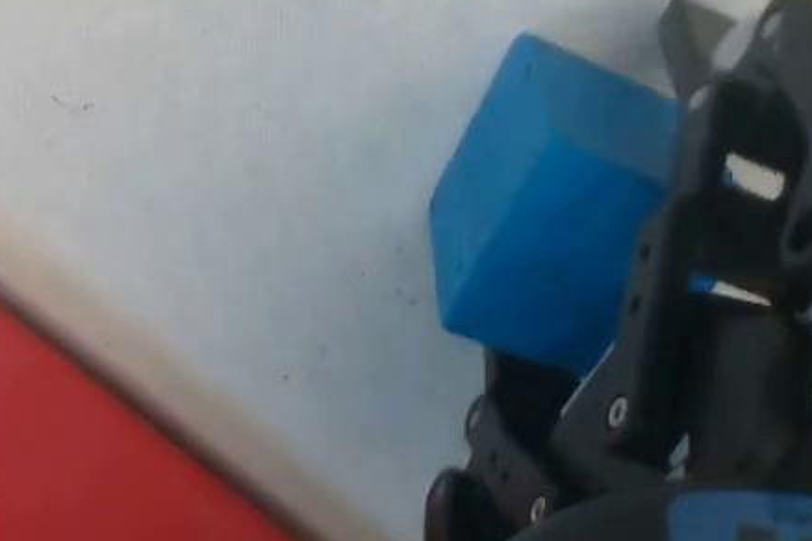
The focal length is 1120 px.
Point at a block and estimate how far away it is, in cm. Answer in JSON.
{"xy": [544, 212], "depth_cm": 21.3}
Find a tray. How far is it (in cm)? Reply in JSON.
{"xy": [45, 528], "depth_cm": 32.6}
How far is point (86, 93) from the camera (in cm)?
24.4
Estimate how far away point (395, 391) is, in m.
0.306
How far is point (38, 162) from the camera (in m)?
0.253
